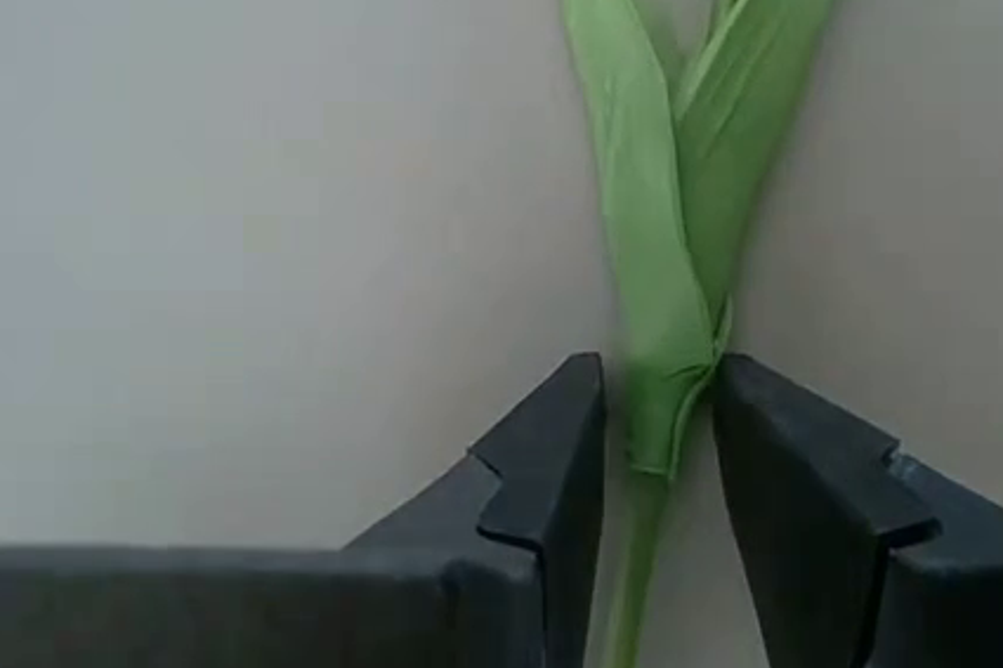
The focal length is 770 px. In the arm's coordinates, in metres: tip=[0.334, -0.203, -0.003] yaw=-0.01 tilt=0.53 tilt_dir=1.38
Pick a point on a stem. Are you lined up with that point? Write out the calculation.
Stem: at (647, 487)
Where the gripper would land: (659, 402)
Offset right in the picture ≈ -0.003 m
Offset up in the picture ≈ -0.011 m
Picture right, in the arm's axes = (cos(yaw), sin(yaw)) = (cos(-0.01), sin(-0.01)) = (1.000, -0.010)
Picture up, in the arm's axes = (-sin(yaw), cos(yaw)) = (0.010, 1.000)
Move = offset right · picture right + offset up · picture up = -0.003 · (1.000, -0.010) + (-0.011) · (0.010, 1.000) = (-0.003, -0.011) m
New position = tip + move = (0.334, -0.203) + (-0.003, -0.011) = (0.331, -0.214) m
Length of the move = √((-0.003)² + (-0.011)²) = 0.011 m
Lined up (within 0.02 m)? 0.011 < 0.02, so yes
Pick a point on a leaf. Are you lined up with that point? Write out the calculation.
Leaf: at (617, 57)
Where the gripper would land: (659, 402)
Offset right in the picture ≈ -0.007 m
Offset up in the picture ≈ 0.045 m
Picture right, in the arm's axes = (cos(yaw), sin(yaw)) = (cos(-0.01), sin(-0.01)) = (1.000, -0.010)
Picture up, in the arm's axes = (-sin(yaw), cos(yaw)) = (0.010, 1.000)
Move = offset right · picture right + offset up · picture up = -0.007 · (1.000, -0.010) + 0.045 · (0.010, 1.000) = (-0.007, 0.045) m
New position = tip + move = (0.334, -0.203) + (-0.007, 0.045) = (0.327, -0.158) m
Length of the move = √((-0.007)² + 0.045²) = 0.046 m
Lined up (within 0.02 m)? 0.046 ≥ 0.02, so no
